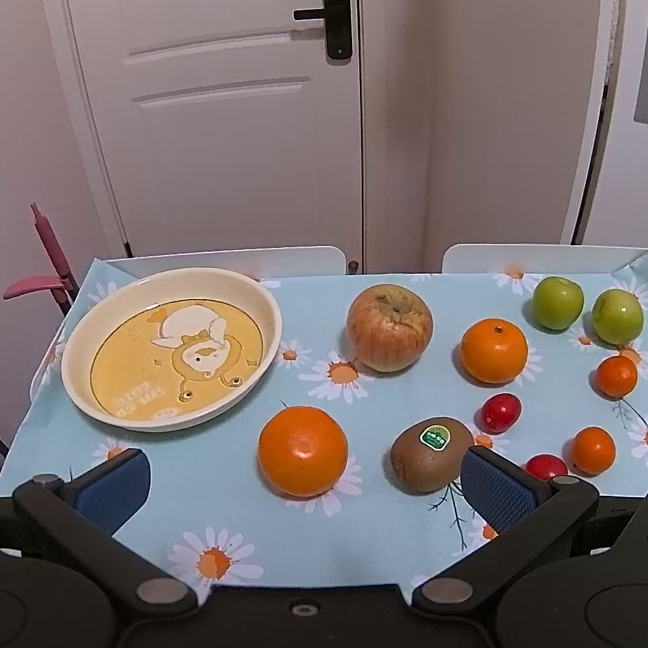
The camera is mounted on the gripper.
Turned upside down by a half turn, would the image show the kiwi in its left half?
yes
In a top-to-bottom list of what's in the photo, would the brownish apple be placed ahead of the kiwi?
yes
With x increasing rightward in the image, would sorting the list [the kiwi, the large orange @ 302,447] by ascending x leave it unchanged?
no
